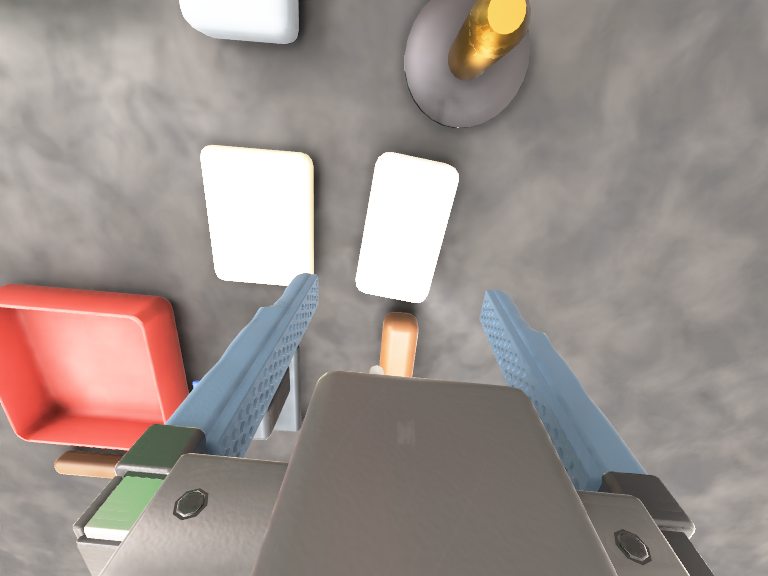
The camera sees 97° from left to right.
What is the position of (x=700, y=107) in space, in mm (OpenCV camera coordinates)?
(185, -105, 198)

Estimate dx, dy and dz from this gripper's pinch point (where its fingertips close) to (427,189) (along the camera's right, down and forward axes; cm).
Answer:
(1.7, -6.1, 2.7)

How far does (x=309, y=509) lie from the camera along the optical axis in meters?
0.031

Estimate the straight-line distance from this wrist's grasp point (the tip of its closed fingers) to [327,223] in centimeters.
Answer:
9.4

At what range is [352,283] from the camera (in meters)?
0.251

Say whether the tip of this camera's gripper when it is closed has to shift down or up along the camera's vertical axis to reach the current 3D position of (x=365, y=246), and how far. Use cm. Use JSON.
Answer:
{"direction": "up", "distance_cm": 3.0}

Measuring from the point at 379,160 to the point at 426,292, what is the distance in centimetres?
8.7

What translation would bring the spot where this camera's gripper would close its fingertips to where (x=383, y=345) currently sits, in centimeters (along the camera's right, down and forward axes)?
(-0.8, 3.7, 7.9)

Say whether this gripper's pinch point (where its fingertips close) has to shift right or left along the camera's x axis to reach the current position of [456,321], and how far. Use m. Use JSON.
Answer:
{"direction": "right", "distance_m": 0.048}

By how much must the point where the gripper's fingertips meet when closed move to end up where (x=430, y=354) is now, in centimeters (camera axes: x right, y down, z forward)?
(2.9, 4.9, 10.4)

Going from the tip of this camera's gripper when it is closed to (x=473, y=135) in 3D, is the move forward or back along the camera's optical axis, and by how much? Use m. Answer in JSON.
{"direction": "forward", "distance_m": 0.040}

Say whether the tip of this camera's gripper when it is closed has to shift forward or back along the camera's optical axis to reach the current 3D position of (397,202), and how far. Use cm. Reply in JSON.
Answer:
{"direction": "forward", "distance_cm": 3.1}

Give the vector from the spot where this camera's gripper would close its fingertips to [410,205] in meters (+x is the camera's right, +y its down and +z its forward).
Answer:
(0.008, -0.053, 0.031)

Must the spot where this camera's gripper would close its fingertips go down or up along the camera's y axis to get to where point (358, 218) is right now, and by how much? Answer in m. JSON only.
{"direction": "up", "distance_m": 0.052}

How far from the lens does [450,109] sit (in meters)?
0.192

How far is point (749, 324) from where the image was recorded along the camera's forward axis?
252 millimetres

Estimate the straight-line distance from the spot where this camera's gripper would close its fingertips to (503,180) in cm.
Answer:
11.3

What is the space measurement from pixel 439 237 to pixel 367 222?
0.045m

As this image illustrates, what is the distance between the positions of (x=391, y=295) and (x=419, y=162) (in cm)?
8.4

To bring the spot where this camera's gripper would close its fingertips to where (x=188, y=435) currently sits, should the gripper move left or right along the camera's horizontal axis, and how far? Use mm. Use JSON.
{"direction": "left", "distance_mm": 49}
